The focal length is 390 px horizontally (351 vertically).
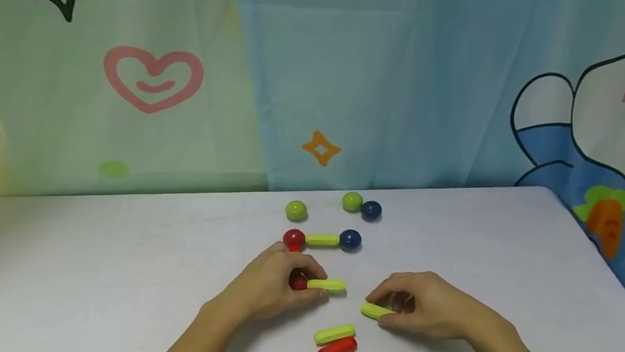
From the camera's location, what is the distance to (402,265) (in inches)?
22.77

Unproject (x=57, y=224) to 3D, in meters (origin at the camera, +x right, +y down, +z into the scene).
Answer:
(-0.395, 0.084, 0.604)

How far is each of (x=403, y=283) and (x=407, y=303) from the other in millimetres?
69

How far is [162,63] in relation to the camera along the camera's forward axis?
52.1cm

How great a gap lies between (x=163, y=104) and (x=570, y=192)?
2.170 ft

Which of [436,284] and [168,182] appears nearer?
[436,284]

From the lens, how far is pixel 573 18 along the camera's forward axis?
1.629ft

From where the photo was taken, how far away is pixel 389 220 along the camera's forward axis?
638 mm

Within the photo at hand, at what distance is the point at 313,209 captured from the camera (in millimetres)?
655

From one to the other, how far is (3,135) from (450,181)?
713 mm

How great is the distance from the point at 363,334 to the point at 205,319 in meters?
0.202

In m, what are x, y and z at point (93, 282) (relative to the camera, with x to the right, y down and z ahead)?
(-0.304, 0.166, 0.534)

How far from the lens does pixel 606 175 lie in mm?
606

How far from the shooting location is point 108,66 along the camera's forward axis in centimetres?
50.6

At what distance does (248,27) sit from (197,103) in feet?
0.495

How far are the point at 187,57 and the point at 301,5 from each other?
165 millimetres

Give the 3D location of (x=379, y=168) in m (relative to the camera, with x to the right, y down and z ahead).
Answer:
(0.115, -0.013, 0.671)

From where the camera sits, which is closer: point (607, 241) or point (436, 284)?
point (436, 284)

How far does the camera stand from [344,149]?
628 millimetres

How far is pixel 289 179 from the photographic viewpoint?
688mm
